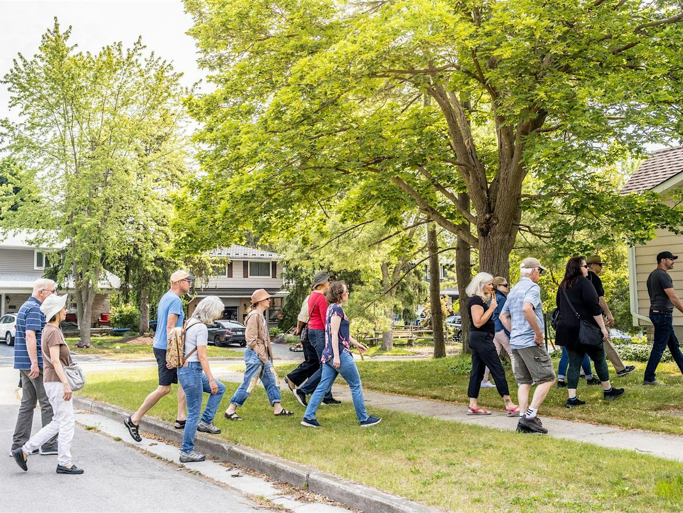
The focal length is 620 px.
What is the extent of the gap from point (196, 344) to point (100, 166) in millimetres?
22797

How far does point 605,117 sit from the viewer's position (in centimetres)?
945

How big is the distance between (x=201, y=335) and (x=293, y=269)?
1288 inches

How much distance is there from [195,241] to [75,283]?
19.3 metres

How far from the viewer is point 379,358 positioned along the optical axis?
27074mm

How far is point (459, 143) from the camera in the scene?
43.8ft

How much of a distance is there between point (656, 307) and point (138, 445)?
7952mm

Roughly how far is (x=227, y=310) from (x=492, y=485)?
4701 cm

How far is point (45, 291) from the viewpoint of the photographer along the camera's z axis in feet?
23.4

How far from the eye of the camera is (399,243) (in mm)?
18447

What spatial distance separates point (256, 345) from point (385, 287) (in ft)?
59.4

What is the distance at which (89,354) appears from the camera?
26.8 meters

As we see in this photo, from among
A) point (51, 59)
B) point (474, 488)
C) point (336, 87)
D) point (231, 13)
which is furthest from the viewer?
point (51, 59)

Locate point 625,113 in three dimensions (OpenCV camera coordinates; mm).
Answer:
(4399, -2212, 9535)

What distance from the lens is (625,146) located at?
9.97 meters

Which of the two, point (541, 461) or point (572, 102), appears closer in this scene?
point (541, 461)

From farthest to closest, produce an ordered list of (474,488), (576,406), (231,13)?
(231,13) → (576,406) → (474,488)

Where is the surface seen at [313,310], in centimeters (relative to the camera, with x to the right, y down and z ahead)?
(-43, 85, 964)

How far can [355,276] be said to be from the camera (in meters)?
36.4

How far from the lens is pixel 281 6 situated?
12.6 m

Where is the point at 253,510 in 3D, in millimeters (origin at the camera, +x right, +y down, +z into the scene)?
(-767, 2211, 5413)

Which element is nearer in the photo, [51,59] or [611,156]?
[611,156]

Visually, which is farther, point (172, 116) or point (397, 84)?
point (172, 116)
